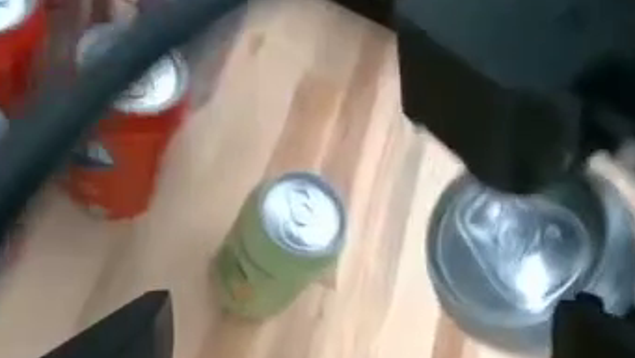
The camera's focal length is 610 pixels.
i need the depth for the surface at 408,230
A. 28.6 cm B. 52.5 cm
B
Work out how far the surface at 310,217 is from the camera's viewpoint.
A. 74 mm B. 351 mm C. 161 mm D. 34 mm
B
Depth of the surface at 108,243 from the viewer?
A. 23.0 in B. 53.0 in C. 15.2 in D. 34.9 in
C
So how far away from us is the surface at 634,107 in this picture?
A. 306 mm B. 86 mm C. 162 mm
C
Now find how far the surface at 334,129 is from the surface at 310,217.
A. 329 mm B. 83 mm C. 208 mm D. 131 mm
C
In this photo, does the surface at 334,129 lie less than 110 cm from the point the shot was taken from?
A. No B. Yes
B
